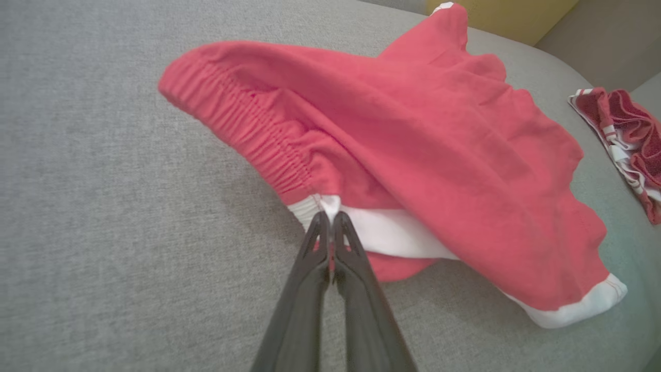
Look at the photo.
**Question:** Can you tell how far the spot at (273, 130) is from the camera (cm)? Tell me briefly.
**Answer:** The spot at (273, 130) is at a depth of 10 cm.

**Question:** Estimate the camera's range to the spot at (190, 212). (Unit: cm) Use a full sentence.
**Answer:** In camera coordinates, the spot at (190, 212) has a depth of 12 cm.

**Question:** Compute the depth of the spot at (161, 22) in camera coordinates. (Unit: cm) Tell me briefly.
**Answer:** The depth of the spot at (161, 22) is 17 cm.

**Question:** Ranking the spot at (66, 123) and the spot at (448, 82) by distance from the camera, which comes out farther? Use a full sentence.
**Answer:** For the spot at (66, 123) versus the spot at (448, 82), the deeper object is the spot at (448, 82).

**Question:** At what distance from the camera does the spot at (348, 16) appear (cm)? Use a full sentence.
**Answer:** The range from the camera to the spot at (348, 16) is 26 cm.

